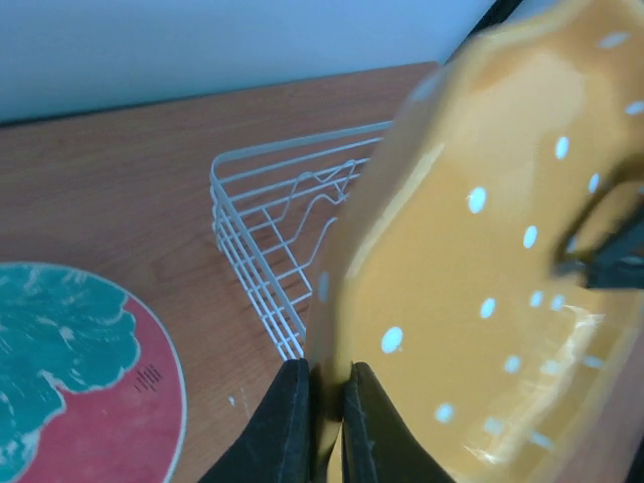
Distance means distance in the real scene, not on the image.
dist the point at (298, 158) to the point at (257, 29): 163 millimeters
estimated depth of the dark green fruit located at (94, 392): Dark green fruit not visible
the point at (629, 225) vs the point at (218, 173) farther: The point at (218, 173)
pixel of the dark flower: Can't see any dark flower
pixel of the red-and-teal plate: (70, 352)
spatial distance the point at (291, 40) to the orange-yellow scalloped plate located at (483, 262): 491 millimeters
